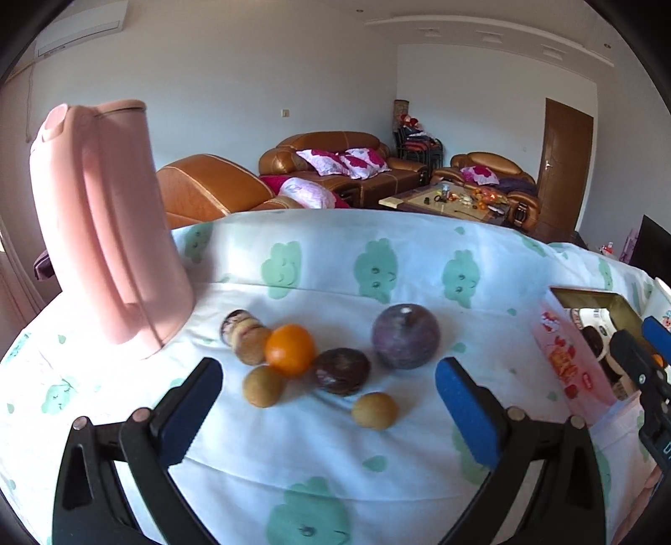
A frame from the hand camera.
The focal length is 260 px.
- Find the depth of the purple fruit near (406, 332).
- I'd say 0.159 metres.
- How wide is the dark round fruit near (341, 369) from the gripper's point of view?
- Around 0.036 metres across.
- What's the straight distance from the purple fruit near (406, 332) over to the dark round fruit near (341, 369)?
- roughly 0.048 metres
